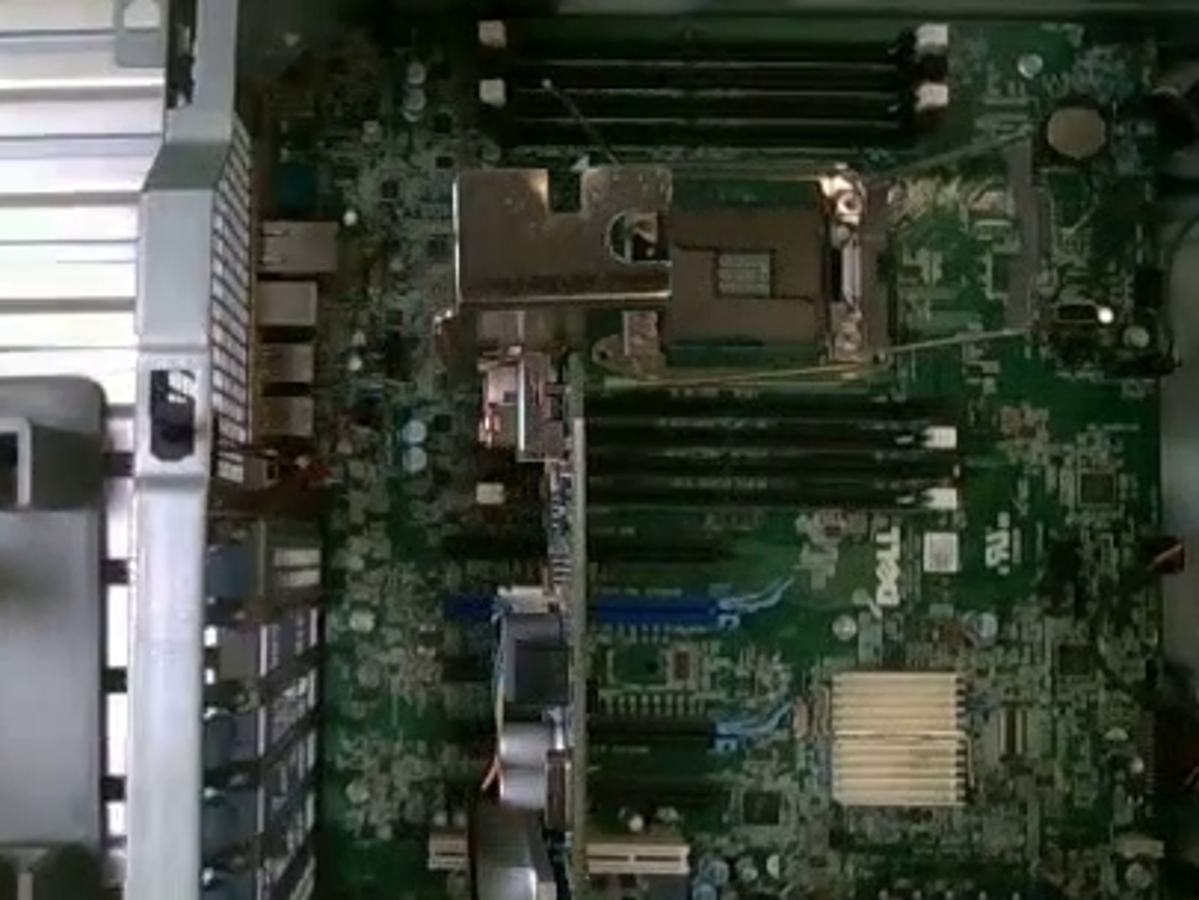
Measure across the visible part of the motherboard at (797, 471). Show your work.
Actual size: about 28.5 cm
Endpoints: (327, 503), (1157, 448)
Size in pixels = sqrt((1157 - 327)^2 + (503 - 448)^2) = 832 px
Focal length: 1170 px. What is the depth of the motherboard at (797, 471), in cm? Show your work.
Distance from the camera = focal length * actual size / size in pixels = 1170 * 28.5 / 832 = 40.1 cm
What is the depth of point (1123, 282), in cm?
39.7
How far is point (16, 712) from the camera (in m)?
0.42
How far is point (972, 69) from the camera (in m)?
0.40
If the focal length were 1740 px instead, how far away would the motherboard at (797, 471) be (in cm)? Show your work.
Distance from the camera = focal length * actual size / size in pixels = 1740 * 28.5 / 832 = 59.6 cm
